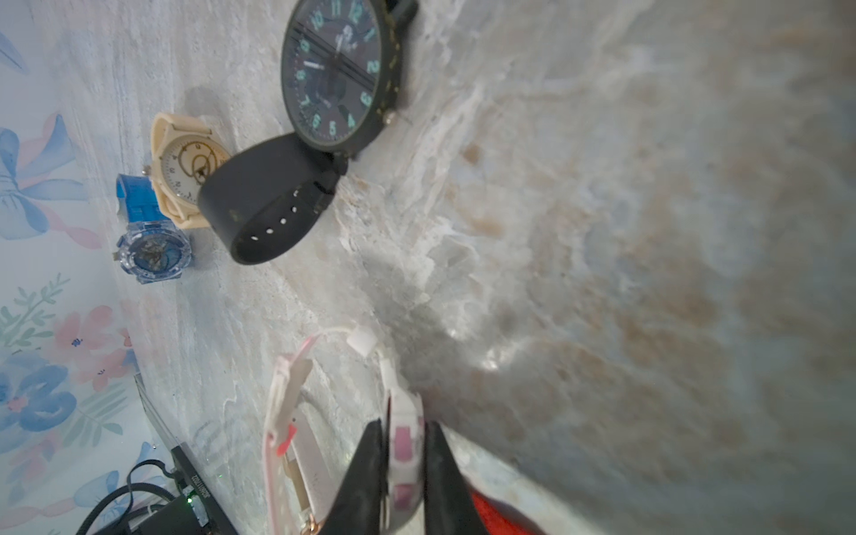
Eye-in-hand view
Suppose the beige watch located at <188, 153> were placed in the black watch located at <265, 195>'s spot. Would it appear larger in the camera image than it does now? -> yes
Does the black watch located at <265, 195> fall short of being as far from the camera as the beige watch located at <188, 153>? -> yes
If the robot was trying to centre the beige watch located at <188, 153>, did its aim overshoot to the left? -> no
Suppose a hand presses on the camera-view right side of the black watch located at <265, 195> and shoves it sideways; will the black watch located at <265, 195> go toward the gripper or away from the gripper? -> away from the gripper
